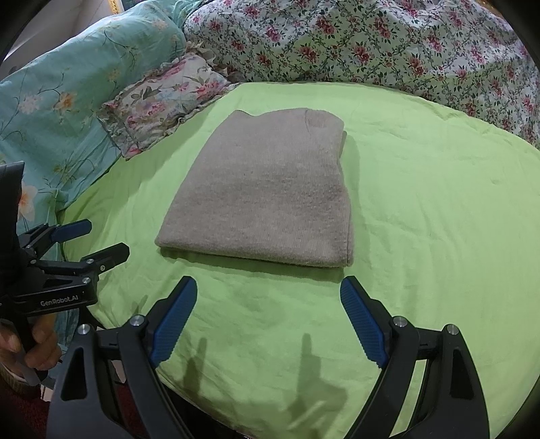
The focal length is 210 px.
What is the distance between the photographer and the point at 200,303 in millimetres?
209

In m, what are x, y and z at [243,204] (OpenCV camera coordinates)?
(-0.027, -0.022, 0.234)

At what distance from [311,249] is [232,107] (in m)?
0.460

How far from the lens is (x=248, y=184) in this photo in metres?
0.240

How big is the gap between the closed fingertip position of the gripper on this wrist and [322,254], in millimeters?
77

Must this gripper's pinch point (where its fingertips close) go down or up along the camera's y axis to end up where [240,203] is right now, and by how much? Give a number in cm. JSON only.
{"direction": "up", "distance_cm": 5.9}

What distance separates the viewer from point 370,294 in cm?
17.9

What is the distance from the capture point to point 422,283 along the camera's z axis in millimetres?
164

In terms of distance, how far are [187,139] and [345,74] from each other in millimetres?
449

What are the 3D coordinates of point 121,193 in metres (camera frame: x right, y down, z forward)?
(-0.333, -0.069, 0.389)

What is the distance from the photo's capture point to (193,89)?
50.6cm

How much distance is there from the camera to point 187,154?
16.61 inches

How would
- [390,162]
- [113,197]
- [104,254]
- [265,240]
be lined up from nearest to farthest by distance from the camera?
1. [104,254]
2. [265,240]
3. [390,162]
4. [113,197]

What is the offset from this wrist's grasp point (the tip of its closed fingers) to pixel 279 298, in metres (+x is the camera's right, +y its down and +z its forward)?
(0.011, 0.038, 0.068)

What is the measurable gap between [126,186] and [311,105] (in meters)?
0.466

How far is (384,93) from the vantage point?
0.379m

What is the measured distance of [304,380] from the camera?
0.474ft

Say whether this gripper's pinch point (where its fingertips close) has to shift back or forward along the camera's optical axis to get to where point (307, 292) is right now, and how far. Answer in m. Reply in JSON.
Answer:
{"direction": "forward", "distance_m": 0.066}

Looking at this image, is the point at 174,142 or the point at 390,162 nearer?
the point at 390,162

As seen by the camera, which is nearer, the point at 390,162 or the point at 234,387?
the point at 234,387

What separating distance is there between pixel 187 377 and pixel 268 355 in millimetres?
91

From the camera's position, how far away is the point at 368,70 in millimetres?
381

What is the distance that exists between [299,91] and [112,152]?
1.896 ft

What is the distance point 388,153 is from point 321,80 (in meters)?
0.346

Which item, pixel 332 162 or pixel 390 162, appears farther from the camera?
pixel 390 162

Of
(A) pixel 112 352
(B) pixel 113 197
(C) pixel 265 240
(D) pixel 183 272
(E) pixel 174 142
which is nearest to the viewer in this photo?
(A) pixel 112 352

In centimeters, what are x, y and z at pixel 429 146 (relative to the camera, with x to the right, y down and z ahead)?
(30.0, -14.2, 27.8)
